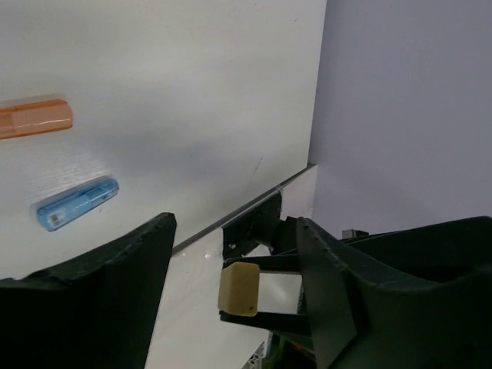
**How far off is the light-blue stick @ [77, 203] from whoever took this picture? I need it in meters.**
0.309m

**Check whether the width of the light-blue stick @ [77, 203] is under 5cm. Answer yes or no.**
Yes

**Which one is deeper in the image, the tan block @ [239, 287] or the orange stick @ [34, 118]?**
The orange stick

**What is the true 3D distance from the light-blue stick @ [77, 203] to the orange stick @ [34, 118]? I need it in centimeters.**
9.3cm

